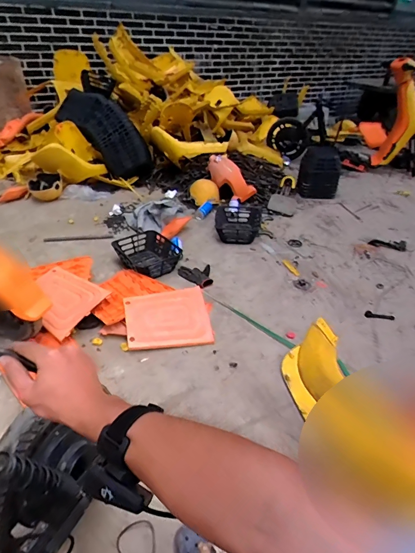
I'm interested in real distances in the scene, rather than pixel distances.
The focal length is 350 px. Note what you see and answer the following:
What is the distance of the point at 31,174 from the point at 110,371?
1.943m

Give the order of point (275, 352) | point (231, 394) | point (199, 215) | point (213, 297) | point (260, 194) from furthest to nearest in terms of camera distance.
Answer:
point (260, 194) → point (199, 215) → point (213, 297) → point (275, 352) → point (231, 394)

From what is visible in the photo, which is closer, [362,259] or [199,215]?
[362,259]

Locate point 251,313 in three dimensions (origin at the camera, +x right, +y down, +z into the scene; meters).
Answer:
(0.194, 0.163, 1.544)

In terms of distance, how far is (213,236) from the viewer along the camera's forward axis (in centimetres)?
207.9

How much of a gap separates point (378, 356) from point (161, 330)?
87.8 centimetres

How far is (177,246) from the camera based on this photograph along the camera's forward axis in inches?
73.06

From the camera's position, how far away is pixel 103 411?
0.372 metres

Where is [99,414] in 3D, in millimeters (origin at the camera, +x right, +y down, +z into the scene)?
(-113, 145, 369)

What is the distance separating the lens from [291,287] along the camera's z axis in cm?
176.9

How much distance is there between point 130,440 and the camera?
1.113ft

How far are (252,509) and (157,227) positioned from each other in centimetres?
200.1

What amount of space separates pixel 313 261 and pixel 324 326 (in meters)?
1.229

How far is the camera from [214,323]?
147.5cm

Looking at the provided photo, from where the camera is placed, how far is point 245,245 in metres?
2.125

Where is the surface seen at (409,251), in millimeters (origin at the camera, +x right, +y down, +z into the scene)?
(1260, -156, 2201)

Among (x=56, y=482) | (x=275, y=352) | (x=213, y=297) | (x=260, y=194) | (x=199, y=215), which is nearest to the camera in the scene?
(x=56, y=482)

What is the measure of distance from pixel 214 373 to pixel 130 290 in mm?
540

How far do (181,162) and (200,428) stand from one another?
2706 mm

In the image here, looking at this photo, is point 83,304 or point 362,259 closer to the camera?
point 83,304

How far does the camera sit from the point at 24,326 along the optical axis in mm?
1313

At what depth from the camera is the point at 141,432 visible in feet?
1.105

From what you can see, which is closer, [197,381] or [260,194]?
[197,381]
